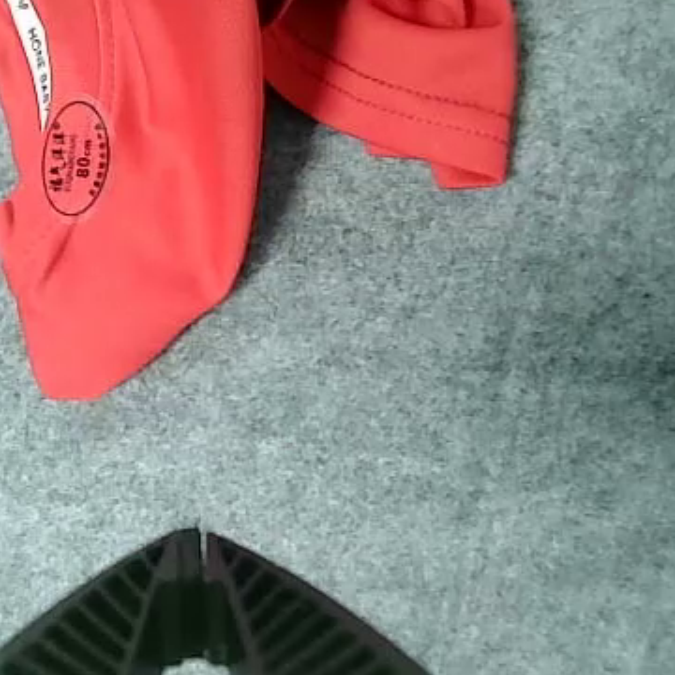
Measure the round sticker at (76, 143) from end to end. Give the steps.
Physical size ≈ 3.3 cm
Opposite edges: (76, 102), (76, 214)
Size in the image = 214 − 102 = 112 px
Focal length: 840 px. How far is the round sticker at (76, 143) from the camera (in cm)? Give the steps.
Distance = focal length × physical size ÷ size in the image = 840 × 3.3 ÷ 112 = 24.8 cm
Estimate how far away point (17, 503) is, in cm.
27.7
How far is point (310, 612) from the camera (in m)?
0.11
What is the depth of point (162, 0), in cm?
21.5
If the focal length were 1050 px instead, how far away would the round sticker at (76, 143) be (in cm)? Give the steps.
Distance = focal length × physical size ÷ size in the image = 1050 × 3.3 ÷ 112 = 30.9 cm
